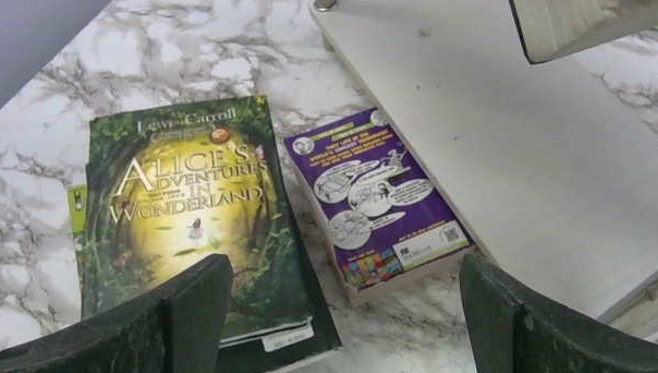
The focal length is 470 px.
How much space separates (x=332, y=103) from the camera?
580 millimetres

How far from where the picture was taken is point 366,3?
1.850 feet

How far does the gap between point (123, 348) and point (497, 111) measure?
43.5 cm

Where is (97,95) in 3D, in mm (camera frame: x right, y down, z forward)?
(-306, -120, 653)

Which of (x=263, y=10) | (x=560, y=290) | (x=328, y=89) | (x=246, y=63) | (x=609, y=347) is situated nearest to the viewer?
(x=609, y=347)

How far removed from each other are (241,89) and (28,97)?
301 mm

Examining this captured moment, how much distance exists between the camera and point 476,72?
1.587 ft

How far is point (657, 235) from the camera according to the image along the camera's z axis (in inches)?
14.45

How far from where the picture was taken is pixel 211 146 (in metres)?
0.405

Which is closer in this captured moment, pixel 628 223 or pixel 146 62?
pixel 628 223

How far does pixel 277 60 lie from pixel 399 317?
374 millimetres

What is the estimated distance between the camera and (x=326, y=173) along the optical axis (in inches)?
19.62

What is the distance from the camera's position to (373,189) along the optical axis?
482 mm

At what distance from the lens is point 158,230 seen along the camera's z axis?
36.1cm

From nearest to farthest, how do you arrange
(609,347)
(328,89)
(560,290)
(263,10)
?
(609,347)
(560,290)
(328,89)
(263,10)

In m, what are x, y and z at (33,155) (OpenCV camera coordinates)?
(-0.368, -0.038, 0.616)

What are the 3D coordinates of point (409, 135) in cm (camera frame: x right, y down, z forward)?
(7.9, -4.9, 45.9)

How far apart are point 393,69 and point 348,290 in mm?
239

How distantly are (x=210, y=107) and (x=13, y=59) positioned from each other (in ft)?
1.461

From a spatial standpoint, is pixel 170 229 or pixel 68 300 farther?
pixel 68 300

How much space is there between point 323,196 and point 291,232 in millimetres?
129

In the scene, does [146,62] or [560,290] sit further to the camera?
[146,62]

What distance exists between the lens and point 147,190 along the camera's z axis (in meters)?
0.381
